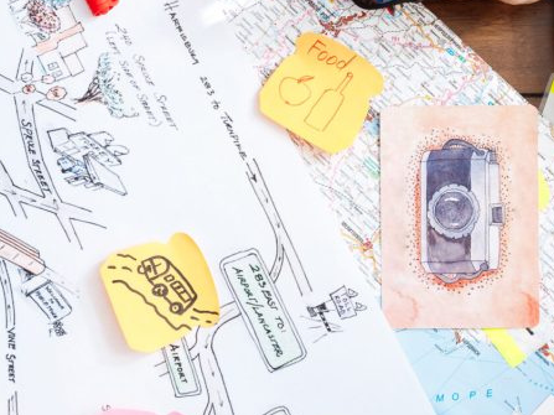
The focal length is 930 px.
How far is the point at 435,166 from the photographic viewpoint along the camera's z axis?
90cm

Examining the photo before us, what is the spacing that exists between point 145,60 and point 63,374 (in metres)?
0.32

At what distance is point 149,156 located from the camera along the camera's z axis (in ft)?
2.93

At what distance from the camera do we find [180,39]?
0.91m

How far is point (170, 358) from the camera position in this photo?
0.88m

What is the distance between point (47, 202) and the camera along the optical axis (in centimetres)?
89

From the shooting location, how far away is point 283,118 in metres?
0.90

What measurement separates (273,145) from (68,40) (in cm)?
23

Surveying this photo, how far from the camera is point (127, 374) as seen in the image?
884 mm

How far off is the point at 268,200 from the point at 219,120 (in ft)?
0.30

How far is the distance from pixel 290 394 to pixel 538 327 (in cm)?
25

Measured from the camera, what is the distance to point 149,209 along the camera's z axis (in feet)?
2.92

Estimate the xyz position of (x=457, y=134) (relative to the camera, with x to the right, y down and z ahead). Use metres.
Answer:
(0.18, -0.07, 0.91)

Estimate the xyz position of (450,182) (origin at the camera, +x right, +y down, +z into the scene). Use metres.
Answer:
(0.17, -0.02, 0.90)

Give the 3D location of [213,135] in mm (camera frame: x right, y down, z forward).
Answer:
(-62, -69, 898)

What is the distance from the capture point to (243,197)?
0.89m

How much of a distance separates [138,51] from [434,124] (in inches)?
11.7

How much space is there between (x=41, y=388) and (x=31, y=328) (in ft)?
0.19
